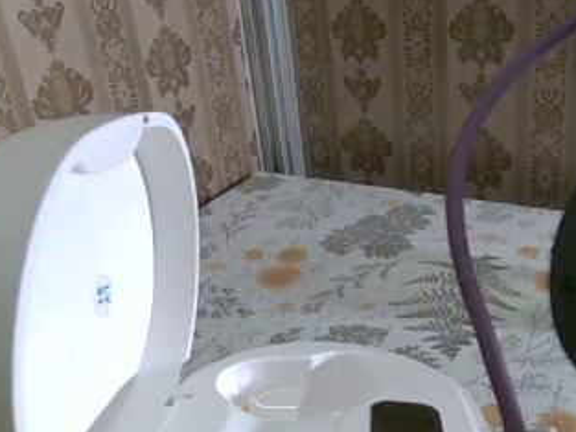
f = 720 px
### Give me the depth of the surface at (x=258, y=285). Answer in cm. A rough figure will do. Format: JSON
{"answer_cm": 63}

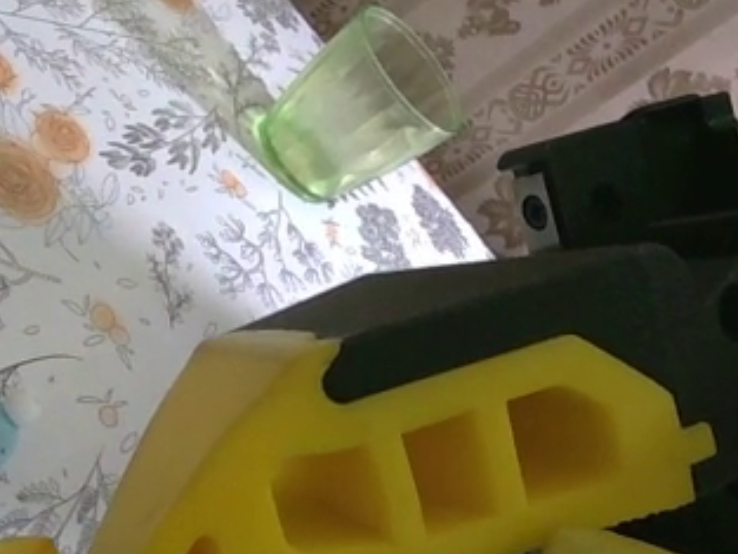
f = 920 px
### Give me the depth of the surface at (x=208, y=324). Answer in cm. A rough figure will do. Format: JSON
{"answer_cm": 40}

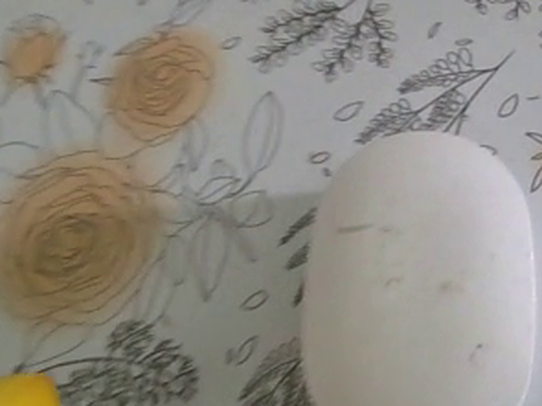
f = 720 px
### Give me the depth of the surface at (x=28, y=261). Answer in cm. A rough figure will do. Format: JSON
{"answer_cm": 17}

